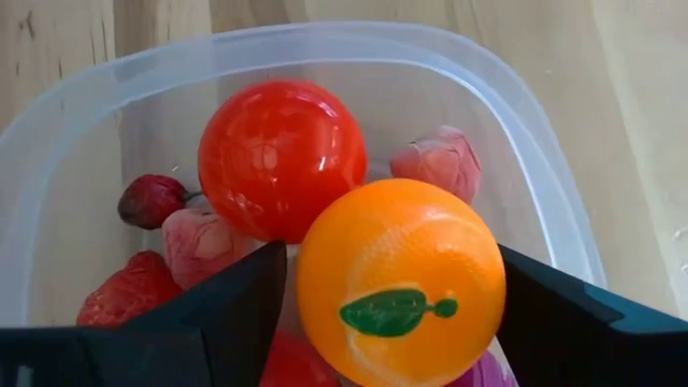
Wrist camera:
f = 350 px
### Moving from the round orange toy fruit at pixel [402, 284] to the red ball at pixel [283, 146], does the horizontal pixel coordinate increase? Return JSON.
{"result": "no"}

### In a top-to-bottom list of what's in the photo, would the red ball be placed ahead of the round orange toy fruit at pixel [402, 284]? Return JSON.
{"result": "yes"}

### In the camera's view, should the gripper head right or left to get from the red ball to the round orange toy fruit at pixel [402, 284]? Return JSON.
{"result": "right"}

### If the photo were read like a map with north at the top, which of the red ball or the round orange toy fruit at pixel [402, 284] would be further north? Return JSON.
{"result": "the red ball"}

